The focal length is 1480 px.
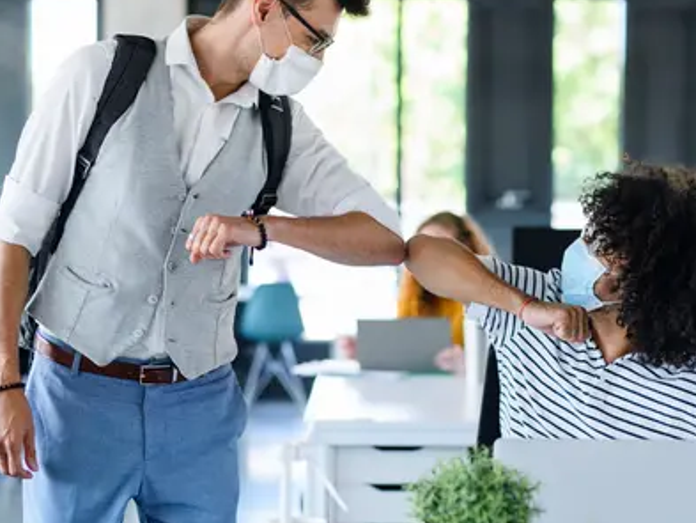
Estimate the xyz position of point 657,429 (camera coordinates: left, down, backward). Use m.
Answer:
(-0.53, 0.29, -2.53)

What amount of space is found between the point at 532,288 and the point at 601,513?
37.5 inches

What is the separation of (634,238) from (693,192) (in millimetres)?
137

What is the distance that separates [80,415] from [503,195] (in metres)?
8.25

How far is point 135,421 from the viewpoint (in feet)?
8.05

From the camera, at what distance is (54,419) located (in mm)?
2441

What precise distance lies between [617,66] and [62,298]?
8.45m

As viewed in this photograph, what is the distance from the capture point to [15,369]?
2.33 meters

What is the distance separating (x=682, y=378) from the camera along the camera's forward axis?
255cm

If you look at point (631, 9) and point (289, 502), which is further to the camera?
point (631, 9)

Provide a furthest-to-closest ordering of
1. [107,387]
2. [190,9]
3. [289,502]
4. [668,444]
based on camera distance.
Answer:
[190,9]
[107,387]
[668,444]
[289,502]

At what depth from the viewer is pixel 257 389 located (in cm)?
1002

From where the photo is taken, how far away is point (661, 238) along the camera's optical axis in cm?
257

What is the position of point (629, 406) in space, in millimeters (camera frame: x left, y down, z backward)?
(-484, 250, -2558)

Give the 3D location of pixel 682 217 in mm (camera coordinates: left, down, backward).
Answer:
(-580, -77, -2577)

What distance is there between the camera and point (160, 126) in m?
2.47

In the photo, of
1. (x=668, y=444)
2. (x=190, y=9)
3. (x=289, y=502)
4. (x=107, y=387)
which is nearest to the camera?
(x=289, y=502)

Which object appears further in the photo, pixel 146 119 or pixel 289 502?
pixel 146 119

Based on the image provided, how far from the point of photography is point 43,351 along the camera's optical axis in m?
2.49

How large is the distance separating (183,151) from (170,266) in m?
0.21

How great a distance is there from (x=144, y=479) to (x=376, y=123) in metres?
8.31

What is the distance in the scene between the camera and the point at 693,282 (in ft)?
8.27

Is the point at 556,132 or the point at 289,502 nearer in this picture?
the point at 289,502
